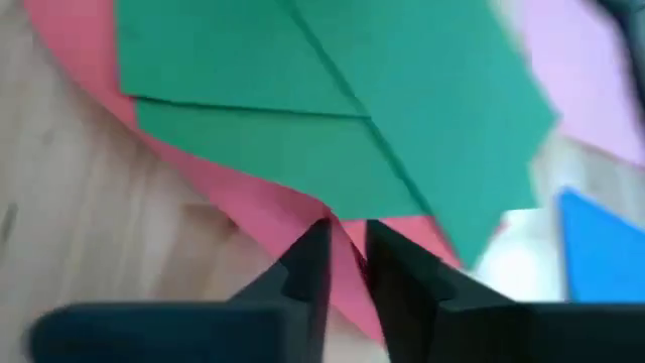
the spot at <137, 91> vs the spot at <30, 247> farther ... the spot at <137, 91>
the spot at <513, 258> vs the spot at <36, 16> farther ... the spot at <513, 258>
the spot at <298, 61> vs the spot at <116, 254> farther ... the spot at <298, 61>
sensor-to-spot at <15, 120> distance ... 4.4 inches
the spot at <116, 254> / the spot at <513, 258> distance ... 10.0 inches
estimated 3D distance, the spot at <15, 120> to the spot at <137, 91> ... 1.6 inches
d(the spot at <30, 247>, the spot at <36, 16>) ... 3.4 inches
